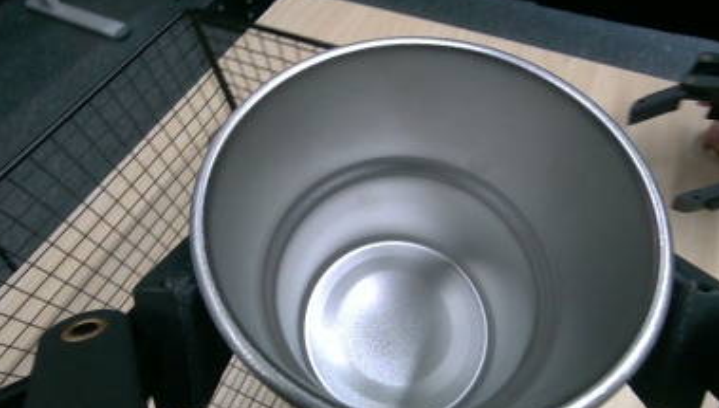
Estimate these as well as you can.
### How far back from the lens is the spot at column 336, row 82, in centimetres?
roughly 8.2 cm

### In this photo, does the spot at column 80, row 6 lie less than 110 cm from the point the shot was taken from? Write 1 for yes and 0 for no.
0

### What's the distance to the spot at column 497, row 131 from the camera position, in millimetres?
roughly 88 mm

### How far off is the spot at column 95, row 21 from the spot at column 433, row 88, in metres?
roughly 1.822 m

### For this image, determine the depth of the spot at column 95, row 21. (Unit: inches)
roughly 59.0 in

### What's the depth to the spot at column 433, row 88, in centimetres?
roughly 8.6 cm

